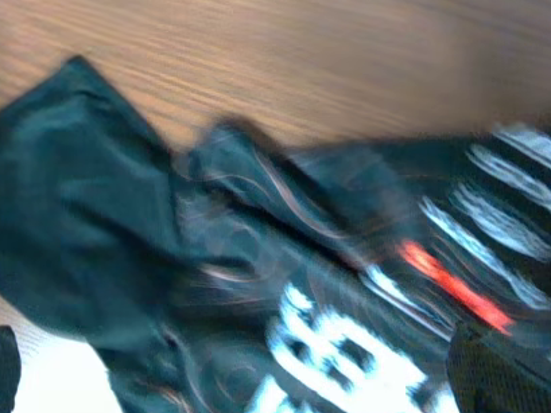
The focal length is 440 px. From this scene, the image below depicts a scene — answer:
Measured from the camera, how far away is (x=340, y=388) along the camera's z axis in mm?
291

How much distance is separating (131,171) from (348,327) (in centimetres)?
18.5

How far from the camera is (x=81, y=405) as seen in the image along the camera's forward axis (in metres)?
0.287

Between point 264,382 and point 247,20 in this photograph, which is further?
point 247,20

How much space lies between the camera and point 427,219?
0.302 m

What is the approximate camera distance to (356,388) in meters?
0.292

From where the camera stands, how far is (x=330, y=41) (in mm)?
322

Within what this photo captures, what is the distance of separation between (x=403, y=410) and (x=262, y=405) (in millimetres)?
90

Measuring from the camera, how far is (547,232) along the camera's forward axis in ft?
0.979

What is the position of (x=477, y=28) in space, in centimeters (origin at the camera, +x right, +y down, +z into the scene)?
(14.2, -12.7, 32.3)

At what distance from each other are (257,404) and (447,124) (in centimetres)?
22.9

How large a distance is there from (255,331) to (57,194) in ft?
0.570

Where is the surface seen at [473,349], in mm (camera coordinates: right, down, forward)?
(38, 28, 90)

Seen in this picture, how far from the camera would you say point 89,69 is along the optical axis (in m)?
0.319

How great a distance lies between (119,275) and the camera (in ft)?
0.978

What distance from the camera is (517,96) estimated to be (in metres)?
0.317

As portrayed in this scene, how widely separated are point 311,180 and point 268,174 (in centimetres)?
3.0

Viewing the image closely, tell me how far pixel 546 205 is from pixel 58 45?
1.200 feet

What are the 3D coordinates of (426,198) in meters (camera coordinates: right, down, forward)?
(0.100, -0.006, 0.305)
